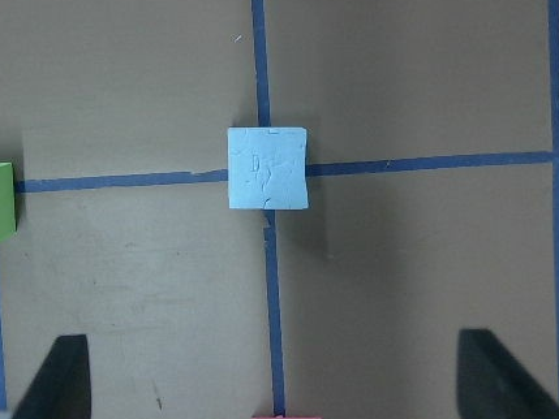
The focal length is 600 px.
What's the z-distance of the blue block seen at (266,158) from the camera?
From the lens, the blue block seen at (266,158) is about 0.449 metres away.
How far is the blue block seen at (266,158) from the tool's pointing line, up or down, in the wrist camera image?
In the gripper frame, the blue block seen at (266,158)'s up/down displacement from the approach line is 0.003 metres up.
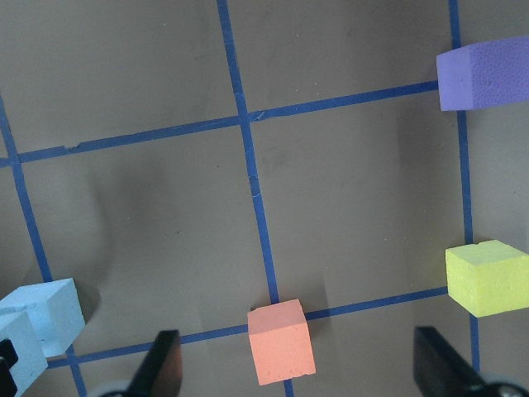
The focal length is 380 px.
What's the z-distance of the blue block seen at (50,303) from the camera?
From the lens, the blue block seen at (50,303) is about 0.381 metres away.
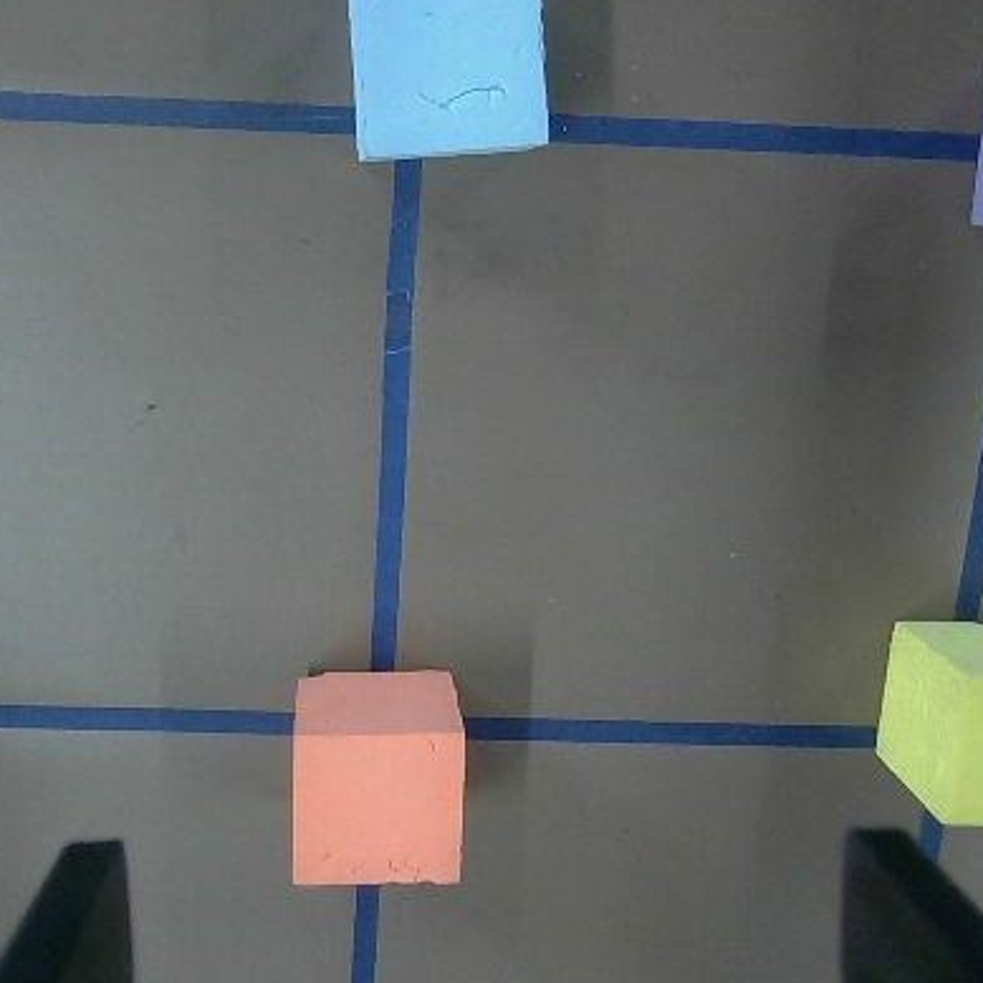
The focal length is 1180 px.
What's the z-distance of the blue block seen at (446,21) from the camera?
From the lens, the blue block seen at (446,21) is about 0.369 metres away.
